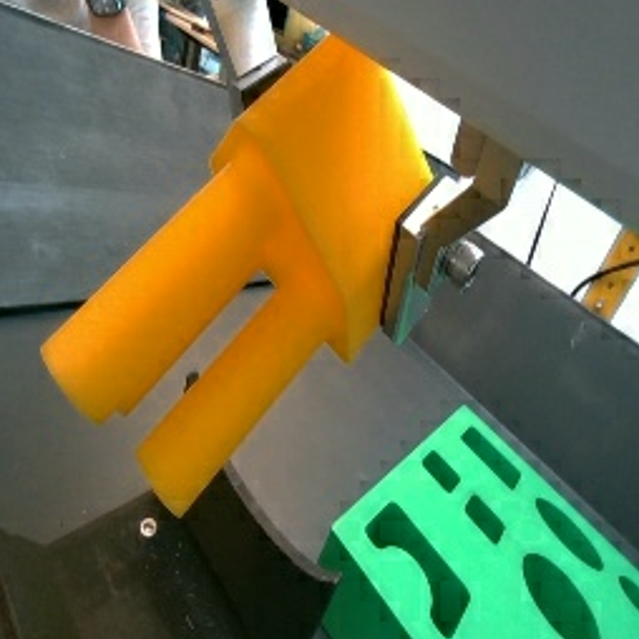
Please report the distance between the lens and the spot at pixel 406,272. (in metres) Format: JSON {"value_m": 0.119}
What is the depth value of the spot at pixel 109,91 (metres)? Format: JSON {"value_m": 0.393}
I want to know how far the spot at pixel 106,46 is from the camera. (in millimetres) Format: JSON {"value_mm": 398}
